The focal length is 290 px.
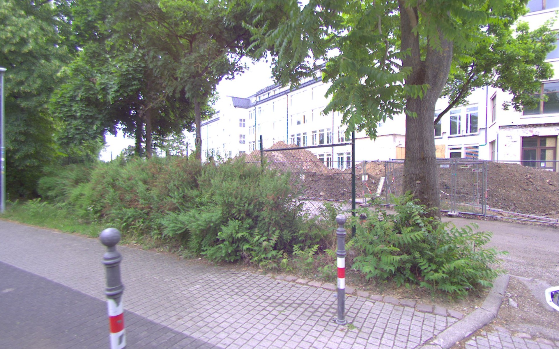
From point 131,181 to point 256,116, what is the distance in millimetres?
64053

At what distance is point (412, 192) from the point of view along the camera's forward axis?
4189mm

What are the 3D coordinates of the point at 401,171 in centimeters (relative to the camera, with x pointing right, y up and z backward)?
(184, 8, -439)

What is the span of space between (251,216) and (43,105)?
10496mm

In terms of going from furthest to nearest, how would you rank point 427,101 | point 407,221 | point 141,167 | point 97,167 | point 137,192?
point 97,167 > point 141,167 > point 137,192 > point 427,101 > point 407,221

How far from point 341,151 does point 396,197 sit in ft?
142

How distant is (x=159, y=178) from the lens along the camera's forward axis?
6.02 metres

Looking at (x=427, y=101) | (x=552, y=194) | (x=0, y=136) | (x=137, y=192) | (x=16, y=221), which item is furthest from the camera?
(x=552, y=194)

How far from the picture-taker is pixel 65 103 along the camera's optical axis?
8.97m

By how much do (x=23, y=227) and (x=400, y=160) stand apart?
8888mm

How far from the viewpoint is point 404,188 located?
4.28 metres

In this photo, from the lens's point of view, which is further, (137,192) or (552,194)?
(552,194)

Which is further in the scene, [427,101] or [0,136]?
[0,136]

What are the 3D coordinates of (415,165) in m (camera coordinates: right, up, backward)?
(1.97, 0.16, -4.23)

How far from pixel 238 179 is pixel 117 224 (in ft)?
9.39

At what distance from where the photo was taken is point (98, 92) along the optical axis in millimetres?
8398

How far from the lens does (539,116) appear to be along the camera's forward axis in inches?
912

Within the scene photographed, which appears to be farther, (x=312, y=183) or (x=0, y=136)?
(x=312, y=183)

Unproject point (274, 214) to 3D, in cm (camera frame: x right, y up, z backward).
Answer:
(-12, -58, -462)

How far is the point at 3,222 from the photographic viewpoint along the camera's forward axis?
7.81m

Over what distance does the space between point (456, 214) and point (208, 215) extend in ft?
30.9

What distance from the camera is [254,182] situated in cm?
545

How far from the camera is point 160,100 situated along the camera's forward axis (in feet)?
30.8
